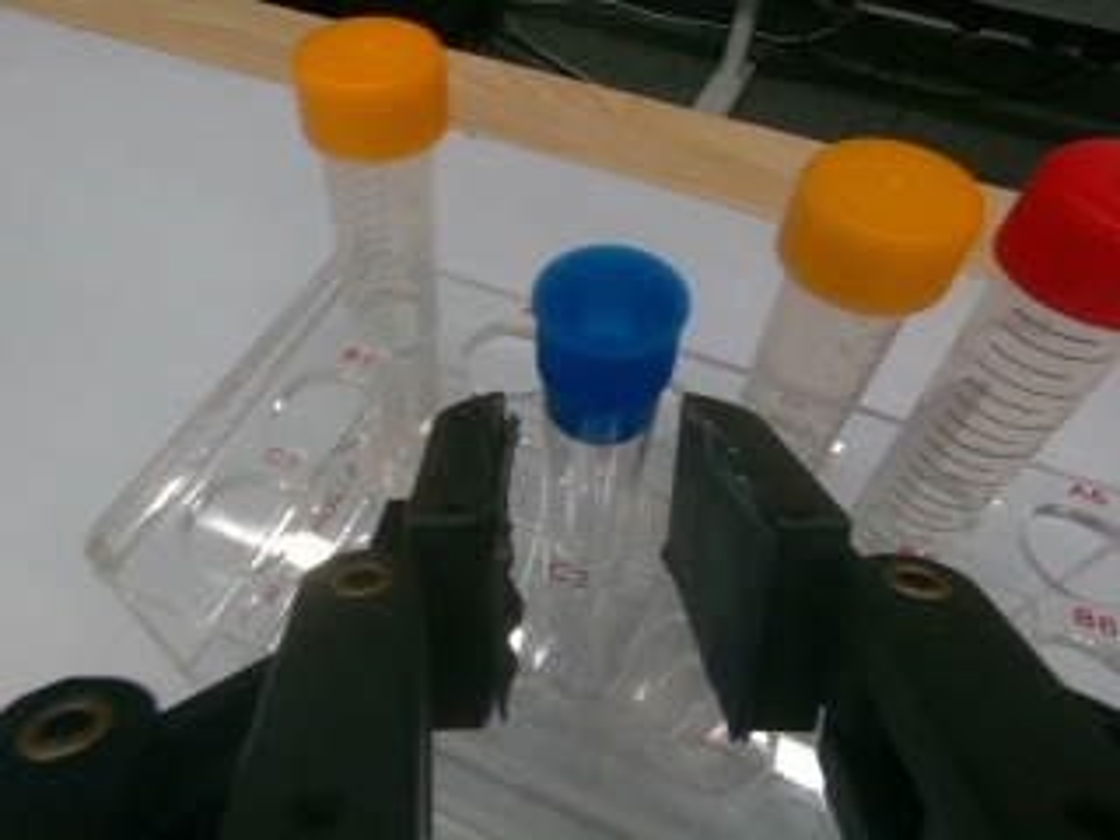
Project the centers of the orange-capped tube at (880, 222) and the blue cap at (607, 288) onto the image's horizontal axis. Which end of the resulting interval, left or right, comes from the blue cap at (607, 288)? left
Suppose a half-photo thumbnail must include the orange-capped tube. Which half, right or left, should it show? right
